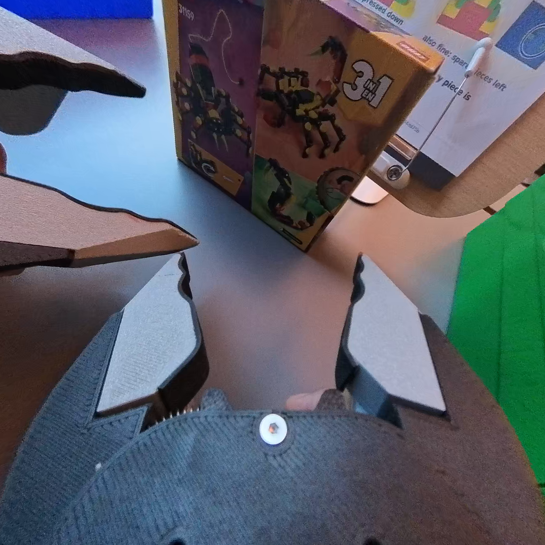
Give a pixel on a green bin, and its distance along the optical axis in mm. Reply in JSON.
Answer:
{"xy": [507, 295], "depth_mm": 175}

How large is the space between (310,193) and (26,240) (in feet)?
0.493

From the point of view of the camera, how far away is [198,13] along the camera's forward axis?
129 mm

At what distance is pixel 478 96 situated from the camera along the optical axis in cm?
16.5

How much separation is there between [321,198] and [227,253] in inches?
3.41

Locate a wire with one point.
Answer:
[398, 174]

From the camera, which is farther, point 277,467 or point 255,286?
point 255,286

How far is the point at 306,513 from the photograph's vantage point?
3.9cm

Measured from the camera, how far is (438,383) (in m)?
0.064

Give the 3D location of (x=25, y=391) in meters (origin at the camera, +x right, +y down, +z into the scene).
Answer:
(-0.129, 0.062, 0.119)

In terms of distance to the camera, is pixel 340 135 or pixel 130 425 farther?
pixel 340 135

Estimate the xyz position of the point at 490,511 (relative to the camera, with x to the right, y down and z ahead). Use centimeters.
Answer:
(4.0, 4.4, 4.2)

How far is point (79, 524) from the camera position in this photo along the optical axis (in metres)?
0.038

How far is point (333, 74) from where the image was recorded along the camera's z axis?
0.374 feet

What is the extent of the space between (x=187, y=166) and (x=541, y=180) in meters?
0.349

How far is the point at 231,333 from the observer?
162mm

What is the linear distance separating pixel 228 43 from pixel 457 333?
271 mm

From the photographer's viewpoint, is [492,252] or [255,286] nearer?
[255,286]

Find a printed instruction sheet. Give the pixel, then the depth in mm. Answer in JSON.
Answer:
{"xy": [486, 73], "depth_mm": 160}

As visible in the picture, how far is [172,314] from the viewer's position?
0.085 m
